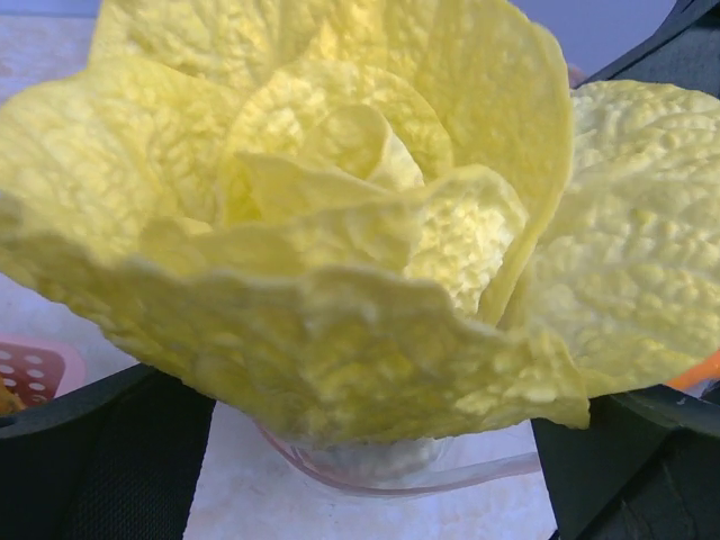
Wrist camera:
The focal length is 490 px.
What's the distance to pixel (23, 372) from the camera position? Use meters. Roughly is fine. 0.26 m
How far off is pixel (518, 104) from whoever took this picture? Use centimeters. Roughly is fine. 9 cm
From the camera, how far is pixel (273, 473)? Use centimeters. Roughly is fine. 35 cm
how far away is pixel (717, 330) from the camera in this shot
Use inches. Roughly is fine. 3 in
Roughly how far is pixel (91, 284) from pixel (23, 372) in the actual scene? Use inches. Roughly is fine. 10 in
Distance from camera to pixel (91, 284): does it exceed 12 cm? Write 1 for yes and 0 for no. 0
